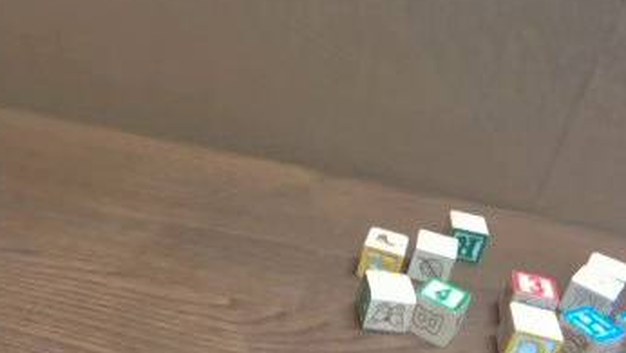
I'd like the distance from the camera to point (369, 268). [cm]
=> About 44.7 centimetres.
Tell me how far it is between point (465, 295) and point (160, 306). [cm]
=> About 20.5 centimetres.
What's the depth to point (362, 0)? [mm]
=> About 590 millimetres.
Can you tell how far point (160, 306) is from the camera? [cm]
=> About 37.8 centimetres.
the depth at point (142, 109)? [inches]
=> About 26.7 inches.
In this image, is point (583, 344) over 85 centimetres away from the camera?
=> Nope.
